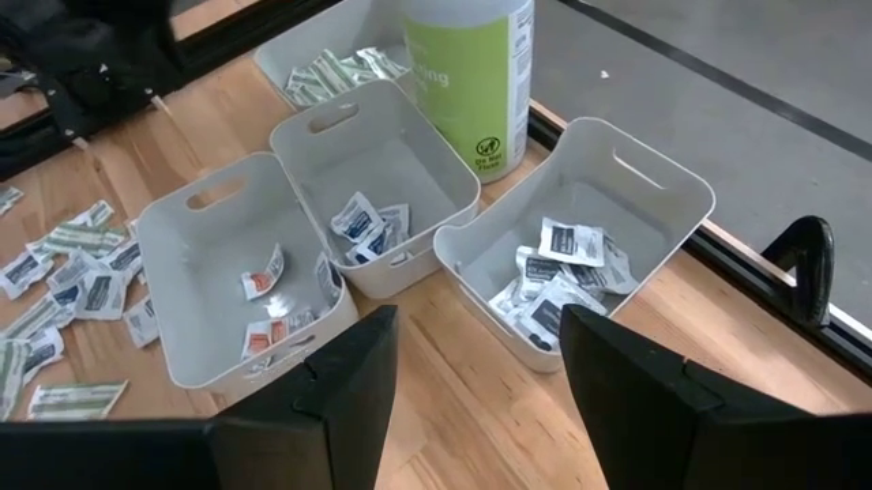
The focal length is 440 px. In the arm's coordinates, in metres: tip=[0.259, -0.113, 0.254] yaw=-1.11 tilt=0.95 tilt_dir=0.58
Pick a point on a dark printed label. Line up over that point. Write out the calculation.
Dark printed label: at (562, 233)
Where the gripper would land: (515, 460)
Error right in the picture ≈ 0.058 m
Error up in the picture ≈ 0.184 m
Picture right, in the arm's axes = (cos(yaw), sin(yaw)) = (cos(-1.11), sin(-1.11)) = (0.445, -0.896)
Picture up, in the arm's axes = (-sin(yaw), cos(yaw)) = (0.896, 0.445)
Move = error right * picture right + error up * picture up = 0.058 * (0.445, -0.896) + 0.184 * (0.896, 0.445) = (0.191, 0.030) m
Goal = tip + move = (0.259, -0.113) + (0.191, 0.030) = (0.450, -0.083) m
Distance to move = sqrt(0.191^2 + 0.030^2) = 0.193 m
Lined up already (within 0.02 m)? 0.193 >= 0.02, so no
